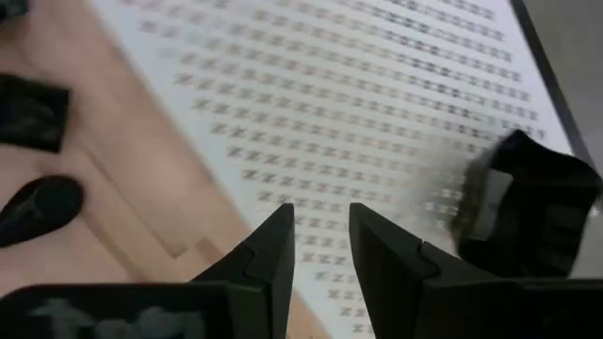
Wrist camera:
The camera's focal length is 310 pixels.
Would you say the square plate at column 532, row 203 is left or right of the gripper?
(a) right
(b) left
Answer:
a
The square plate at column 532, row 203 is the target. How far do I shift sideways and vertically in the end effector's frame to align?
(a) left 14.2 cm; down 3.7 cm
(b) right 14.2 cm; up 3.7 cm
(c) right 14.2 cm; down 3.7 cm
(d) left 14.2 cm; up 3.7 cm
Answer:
c
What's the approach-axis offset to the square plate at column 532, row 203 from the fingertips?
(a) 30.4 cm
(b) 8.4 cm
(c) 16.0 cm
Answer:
b
